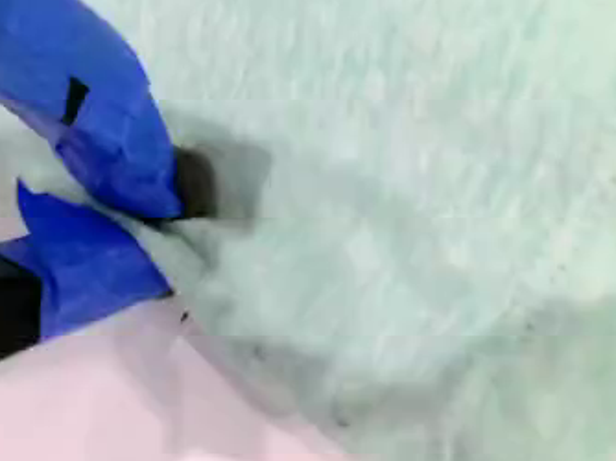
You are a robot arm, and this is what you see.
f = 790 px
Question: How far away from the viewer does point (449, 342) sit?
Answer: 3.9in

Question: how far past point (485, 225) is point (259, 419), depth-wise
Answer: 0.9in

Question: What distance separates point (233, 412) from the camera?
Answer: 5.0in

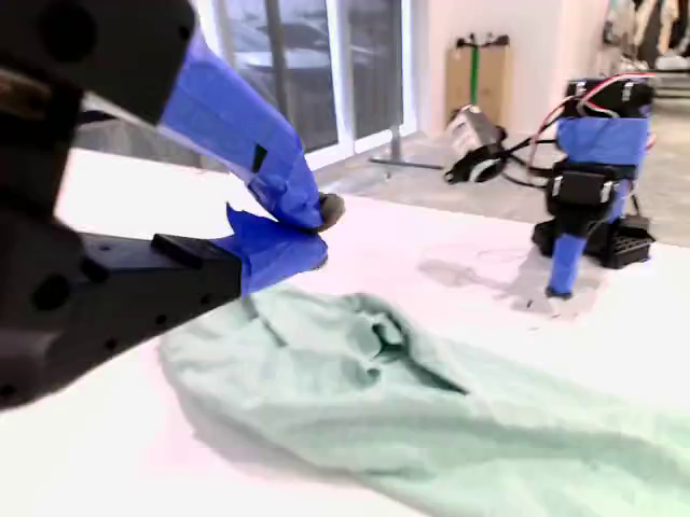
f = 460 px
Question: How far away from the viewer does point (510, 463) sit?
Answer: 8.3in

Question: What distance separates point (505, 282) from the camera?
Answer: 16.1in

